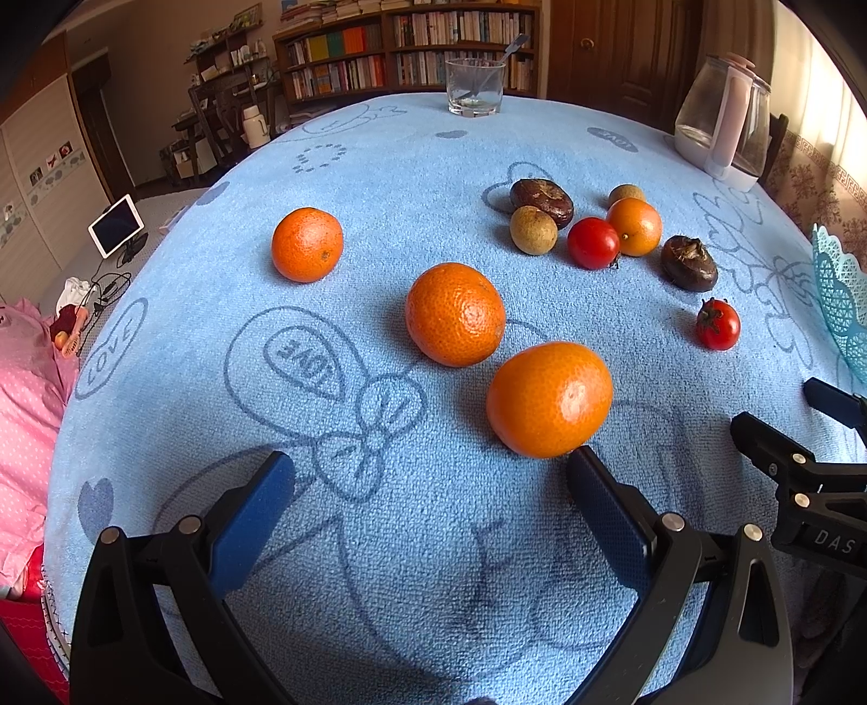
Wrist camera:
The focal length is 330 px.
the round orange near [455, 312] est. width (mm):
36
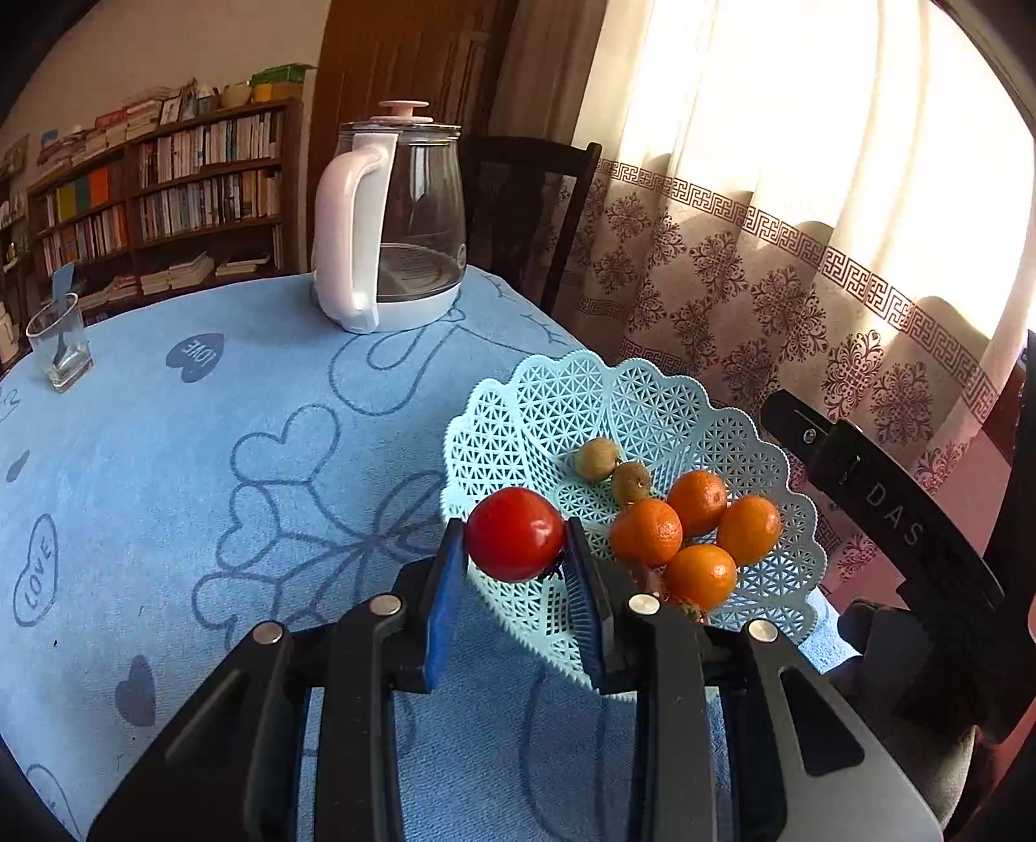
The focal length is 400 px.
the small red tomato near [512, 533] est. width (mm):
27
